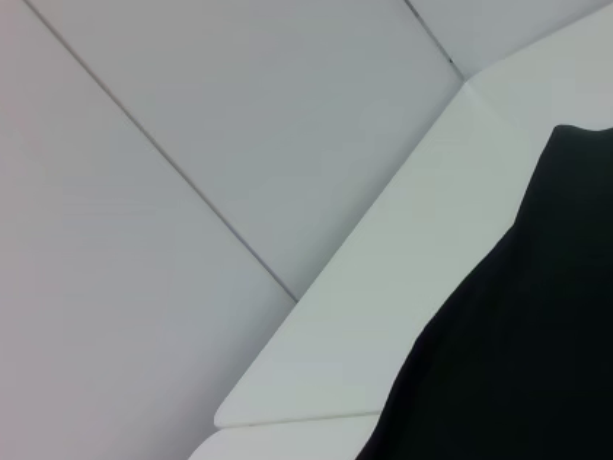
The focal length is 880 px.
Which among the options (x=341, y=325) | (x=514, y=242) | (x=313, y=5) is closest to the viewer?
(x=514, y=242)

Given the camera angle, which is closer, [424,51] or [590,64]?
[590,64]

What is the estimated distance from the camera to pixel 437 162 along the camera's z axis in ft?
3.12

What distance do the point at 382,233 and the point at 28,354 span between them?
352mm

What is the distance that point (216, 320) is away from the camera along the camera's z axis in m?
0.88

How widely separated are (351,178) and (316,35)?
0.536ft

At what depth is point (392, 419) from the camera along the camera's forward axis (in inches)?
22.52

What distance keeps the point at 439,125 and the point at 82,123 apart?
0.42 meters

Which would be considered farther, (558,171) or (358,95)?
(358,95)

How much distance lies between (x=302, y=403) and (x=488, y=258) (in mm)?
190

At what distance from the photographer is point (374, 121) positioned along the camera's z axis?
3.368 feet

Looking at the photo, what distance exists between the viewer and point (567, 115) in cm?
79.6

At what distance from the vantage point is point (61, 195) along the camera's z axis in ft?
2.69

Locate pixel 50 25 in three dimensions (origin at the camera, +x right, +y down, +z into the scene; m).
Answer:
(-0.233, -0.187, 0.829)

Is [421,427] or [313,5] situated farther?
[313,5]

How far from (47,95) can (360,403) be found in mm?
413

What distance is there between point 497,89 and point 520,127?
0.513ft

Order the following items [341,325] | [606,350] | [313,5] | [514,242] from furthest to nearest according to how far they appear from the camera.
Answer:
[313,5] > [341,325] > [514,242] > [606,350]

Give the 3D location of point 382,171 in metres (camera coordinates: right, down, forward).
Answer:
(0.088, -0.069, 1.024)

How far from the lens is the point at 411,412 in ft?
1.87

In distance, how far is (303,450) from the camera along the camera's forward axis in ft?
2.10

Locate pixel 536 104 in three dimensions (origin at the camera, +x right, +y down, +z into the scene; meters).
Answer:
(0.229, -0.126, 0.875)

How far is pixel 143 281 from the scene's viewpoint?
849mm
